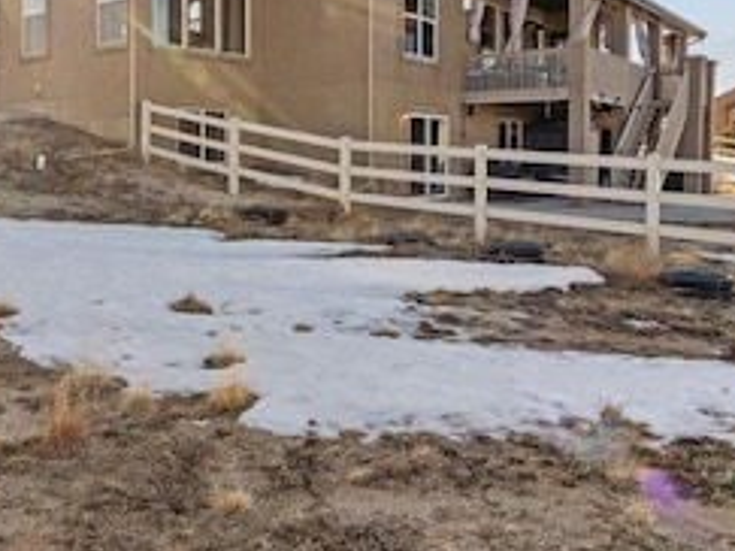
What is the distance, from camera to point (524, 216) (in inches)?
507

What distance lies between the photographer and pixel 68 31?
17.3 m

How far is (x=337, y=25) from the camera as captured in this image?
18342mm

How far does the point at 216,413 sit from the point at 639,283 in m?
6.37

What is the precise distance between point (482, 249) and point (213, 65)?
29.5ft

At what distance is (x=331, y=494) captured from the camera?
4519mm

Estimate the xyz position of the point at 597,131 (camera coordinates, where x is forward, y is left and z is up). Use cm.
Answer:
(2452, -650, 423)

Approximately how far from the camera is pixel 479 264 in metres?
10.8

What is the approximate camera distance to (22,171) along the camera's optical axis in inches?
594

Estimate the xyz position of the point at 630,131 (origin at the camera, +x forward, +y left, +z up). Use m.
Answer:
(23.46, -7.11, 4.04)

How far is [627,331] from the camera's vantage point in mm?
8195

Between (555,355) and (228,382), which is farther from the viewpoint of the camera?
(555,355)

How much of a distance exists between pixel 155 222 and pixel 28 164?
4.39 metres

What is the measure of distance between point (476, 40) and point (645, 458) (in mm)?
18747

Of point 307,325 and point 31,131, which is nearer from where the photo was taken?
point 307,325

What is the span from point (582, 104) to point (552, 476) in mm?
16859

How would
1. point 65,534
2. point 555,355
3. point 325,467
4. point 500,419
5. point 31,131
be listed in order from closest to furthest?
1. point 65,534
2. point 325,467
3. point 500,419
4. point 555,355
5. point 31,131

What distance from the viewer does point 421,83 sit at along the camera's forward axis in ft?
66.5

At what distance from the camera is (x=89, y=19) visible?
55.6 feet

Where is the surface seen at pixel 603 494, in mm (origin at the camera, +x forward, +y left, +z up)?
(4702, -1197, -1096)

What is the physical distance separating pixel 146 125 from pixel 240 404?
11639mm

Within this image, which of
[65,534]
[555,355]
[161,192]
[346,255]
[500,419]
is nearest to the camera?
[65,534]

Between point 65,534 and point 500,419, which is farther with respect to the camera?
point 500,419
